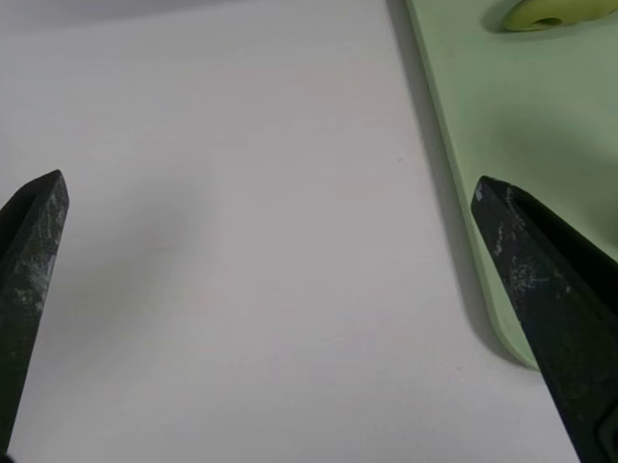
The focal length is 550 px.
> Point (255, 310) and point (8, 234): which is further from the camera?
Looks like point (255, 310).
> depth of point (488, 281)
The camera is 28.1 centimeters from point (488, 281).
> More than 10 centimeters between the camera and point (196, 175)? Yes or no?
Yes.
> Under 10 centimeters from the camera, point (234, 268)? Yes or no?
No.
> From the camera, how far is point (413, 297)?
Looks like 28.0 centimeters.
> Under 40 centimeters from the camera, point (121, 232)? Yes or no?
Yes.
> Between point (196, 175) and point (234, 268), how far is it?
5.1 centimeters or so.
